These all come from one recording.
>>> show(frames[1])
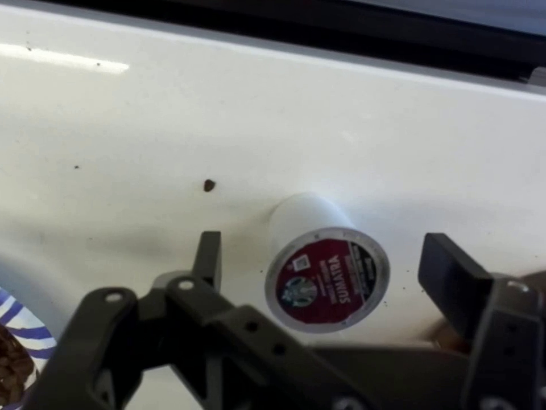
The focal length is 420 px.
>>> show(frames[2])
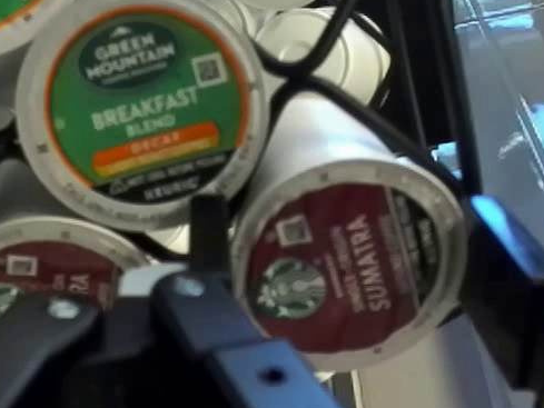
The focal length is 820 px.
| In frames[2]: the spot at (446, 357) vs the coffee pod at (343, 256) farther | the spot at (446, 357) |
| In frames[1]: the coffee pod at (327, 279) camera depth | 16 centimetres |
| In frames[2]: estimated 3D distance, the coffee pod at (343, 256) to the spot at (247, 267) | 2 centimetres |
